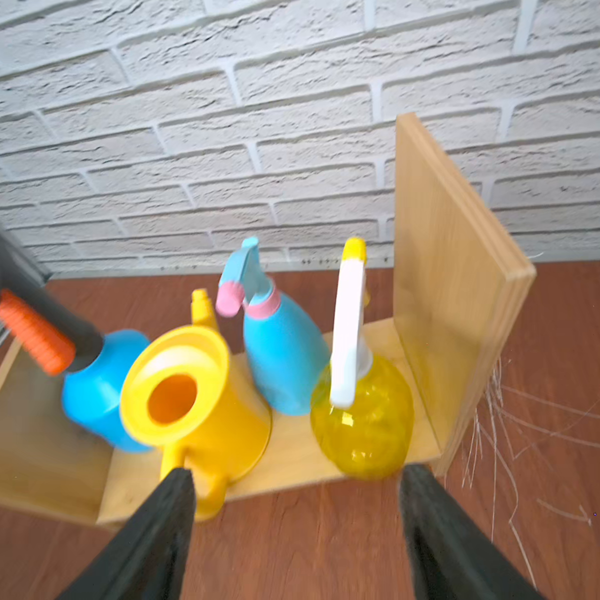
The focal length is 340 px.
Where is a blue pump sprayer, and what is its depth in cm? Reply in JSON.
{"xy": [288, 353], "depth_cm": 30.3}
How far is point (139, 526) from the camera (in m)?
0.07
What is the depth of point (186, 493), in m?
0.09
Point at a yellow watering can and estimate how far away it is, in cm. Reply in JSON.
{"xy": [194, 409], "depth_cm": 26.6}
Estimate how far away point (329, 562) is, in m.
0.34
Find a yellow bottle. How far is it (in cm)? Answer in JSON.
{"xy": [374, 390], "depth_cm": 26.3}
